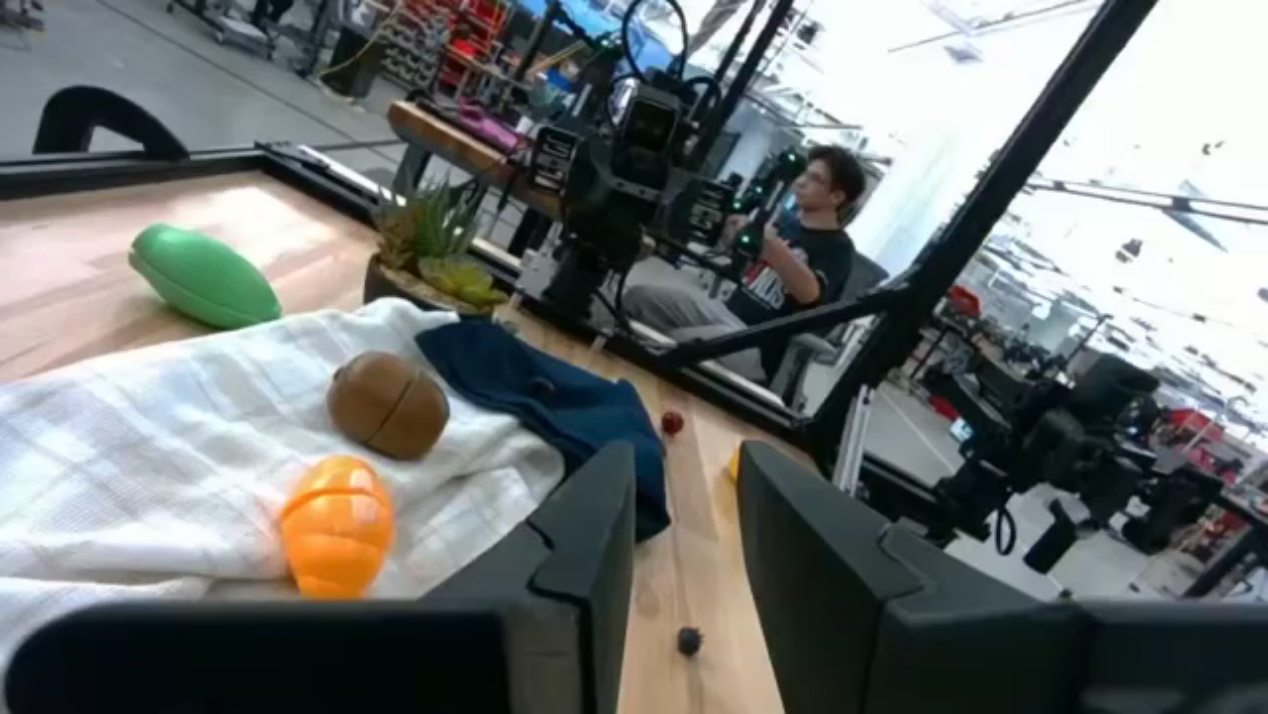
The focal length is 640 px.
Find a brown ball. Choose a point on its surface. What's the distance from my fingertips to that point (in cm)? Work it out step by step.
Where the fingertips would meet: pixel (697, 475), depth: about 11.0 cm
Brown ball: pixel (385, 399), depth: about 35.4 cm
Forward = object depth - fingertip depth = 35.4 - 11.0 = 24.4 cm
Right of the fingertips: about -15.0 cm
Down from the fingertips: about 0.1 cm
Straight-line distance = sqrt(forward^2 + right^2 + down^2) = sqrt(24.4^2 + (-15.0)^2 + 0.1^2) = 28.6 cm
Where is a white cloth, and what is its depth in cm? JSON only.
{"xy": [165, 437], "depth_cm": 27.2}
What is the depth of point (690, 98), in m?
0.61
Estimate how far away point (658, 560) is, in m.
0.44
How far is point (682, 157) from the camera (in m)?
0.59
